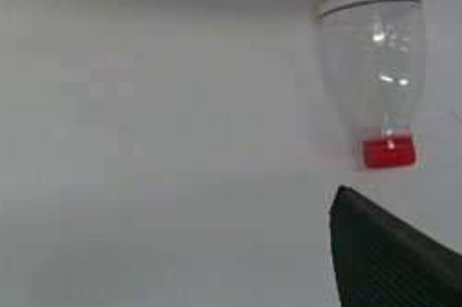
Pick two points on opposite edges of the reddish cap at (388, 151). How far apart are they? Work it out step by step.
Actual span ≈ 3.3 cm
Edges: (363, 154), (416, 149)
Apparent span = √((416 - 363)² + (154 - 149)²) = 53 px
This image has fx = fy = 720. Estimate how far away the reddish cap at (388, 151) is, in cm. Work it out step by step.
Depth = focal length · actual span / apparent span = 720 · 3.3 / 53 = 44.8 cm
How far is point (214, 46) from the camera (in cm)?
45.4
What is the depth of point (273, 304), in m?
0.446
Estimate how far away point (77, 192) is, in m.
0.413
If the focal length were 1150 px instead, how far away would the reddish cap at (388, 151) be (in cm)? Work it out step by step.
Depth = focal length · actual span / apparent span = 1150 · 3.3 / 53 = 71.6 cm
